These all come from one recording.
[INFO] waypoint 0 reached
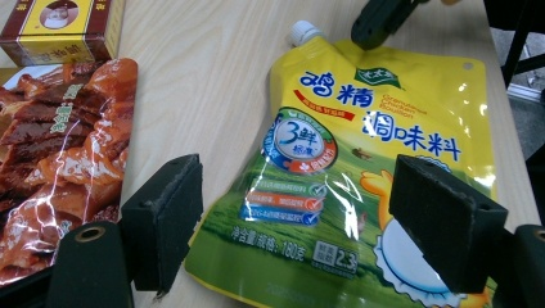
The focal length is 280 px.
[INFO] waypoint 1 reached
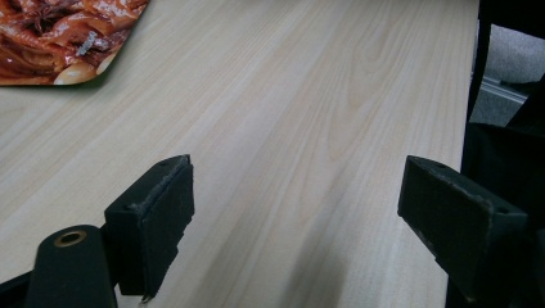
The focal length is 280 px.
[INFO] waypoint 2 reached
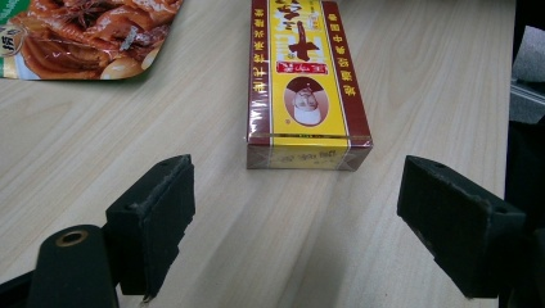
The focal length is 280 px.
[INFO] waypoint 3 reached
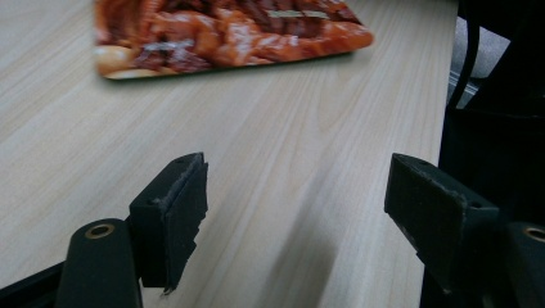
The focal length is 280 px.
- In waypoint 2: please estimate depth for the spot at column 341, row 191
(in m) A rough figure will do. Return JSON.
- {"answer_m": 0.14}
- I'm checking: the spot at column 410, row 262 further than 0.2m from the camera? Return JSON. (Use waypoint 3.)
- {"answer": false}
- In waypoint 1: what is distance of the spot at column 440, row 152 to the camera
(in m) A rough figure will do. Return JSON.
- {"answer_m": 0.16}
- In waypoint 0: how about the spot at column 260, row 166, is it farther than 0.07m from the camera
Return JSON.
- {"answer": true}
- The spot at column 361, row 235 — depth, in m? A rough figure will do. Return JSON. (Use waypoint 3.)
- {"answer_m": 0.13}
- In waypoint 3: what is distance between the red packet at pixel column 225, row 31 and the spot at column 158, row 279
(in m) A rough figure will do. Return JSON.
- {"answer_m": 0.13}
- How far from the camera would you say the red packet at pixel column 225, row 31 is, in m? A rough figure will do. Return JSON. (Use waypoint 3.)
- {"answer_m": 0.16}
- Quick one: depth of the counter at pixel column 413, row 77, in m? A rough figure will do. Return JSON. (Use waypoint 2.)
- {"answer_m": 0.19}
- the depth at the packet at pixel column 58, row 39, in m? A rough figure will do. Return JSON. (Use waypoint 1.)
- {"answer_m": 0.17}
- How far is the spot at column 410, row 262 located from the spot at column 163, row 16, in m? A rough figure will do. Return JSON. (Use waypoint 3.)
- {"answer_m": 0.18}
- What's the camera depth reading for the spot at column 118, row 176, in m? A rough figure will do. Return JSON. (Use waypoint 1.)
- {"answer_m": 0.14}
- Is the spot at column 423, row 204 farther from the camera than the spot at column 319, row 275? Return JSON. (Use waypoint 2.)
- {"answer": false}
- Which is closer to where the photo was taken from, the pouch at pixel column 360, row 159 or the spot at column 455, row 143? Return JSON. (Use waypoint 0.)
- {"answer": "pouch at pixel column 360, row 159"}
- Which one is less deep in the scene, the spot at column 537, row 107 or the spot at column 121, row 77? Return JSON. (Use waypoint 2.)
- {"answer": "spot at column 121, row 77"}
